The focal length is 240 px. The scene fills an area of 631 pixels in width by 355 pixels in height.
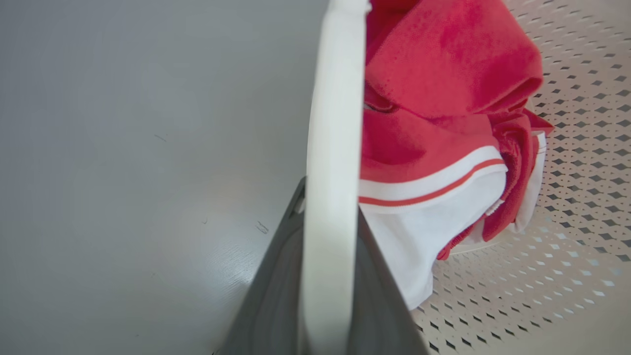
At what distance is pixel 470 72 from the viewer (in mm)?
136

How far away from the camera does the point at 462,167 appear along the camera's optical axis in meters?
0.138

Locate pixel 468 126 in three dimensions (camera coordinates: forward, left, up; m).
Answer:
(0.150, -0.097, 0.027)

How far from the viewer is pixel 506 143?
16.8 centimetres

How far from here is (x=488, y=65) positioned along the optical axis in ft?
0.438

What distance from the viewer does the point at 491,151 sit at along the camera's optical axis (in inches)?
5.79

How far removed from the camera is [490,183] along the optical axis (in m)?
0.150

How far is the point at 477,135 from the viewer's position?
0.147 metres

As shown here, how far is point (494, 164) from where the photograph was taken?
0.483ft

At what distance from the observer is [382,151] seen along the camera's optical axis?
0.132m
